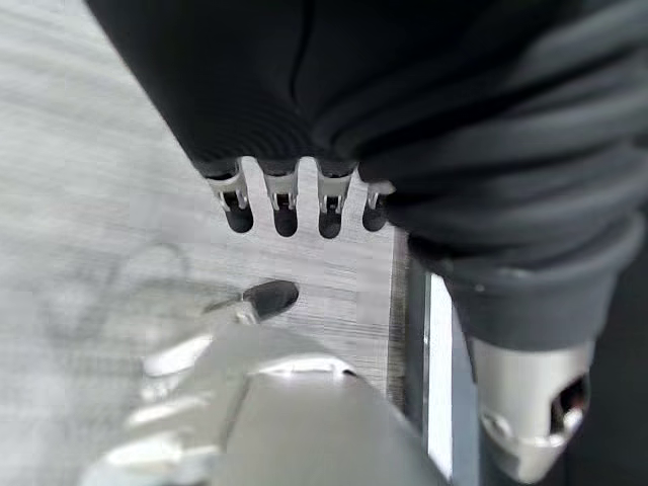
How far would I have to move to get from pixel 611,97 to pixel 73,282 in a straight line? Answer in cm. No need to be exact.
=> 65 centimetres
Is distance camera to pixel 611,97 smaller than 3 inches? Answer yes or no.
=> Yes
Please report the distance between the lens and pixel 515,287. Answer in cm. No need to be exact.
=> 6 centimetres
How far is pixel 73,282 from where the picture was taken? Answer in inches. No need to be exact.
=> 20 inches
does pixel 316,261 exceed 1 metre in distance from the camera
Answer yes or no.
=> No
